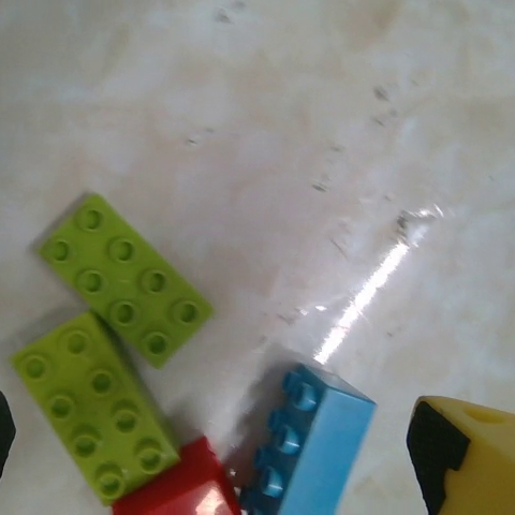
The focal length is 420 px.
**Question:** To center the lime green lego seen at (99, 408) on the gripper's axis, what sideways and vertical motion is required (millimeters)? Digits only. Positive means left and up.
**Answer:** [38, -39]

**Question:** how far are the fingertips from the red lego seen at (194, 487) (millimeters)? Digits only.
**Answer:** 62

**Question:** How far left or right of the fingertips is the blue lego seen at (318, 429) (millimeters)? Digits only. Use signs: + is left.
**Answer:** -37

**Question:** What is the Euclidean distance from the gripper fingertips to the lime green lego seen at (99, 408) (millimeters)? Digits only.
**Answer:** 68

